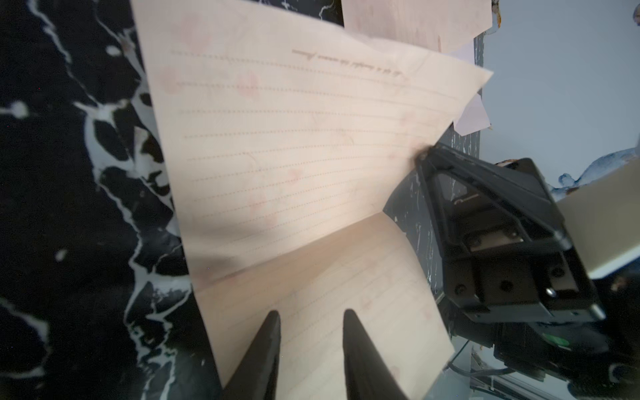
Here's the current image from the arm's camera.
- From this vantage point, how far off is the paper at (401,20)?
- 22.1 centimetres
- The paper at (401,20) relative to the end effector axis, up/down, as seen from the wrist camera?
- up: 13.3 centimetres
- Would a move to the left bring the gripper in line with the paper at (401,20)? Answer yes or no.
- no
